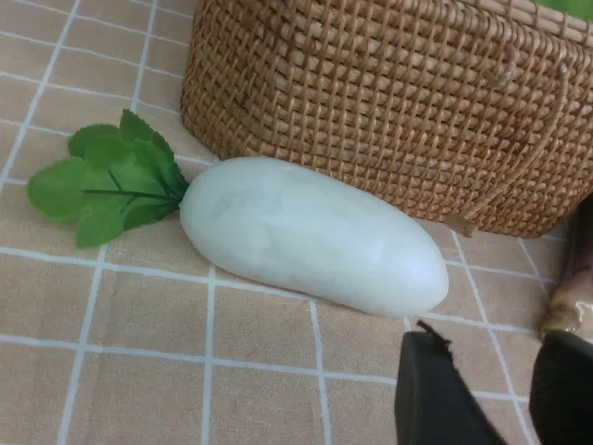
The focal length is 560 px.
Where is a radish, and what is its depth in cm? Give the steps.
Pixel: (311, 236)
Opposite edges: (48, 166), (441, 255)
Apparent span = sqrt((441 - 48)**2 + (255 - 166)**2) = 403 px
Real span ~ 17.3 cm
Distance from the camera = focal length * real span / apparent span = 560 * 17.3 / 403 = 24.0 cm
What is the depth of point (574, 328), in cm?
28.7
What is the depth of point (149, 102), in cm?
32.5
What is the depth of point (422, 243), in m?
0.24
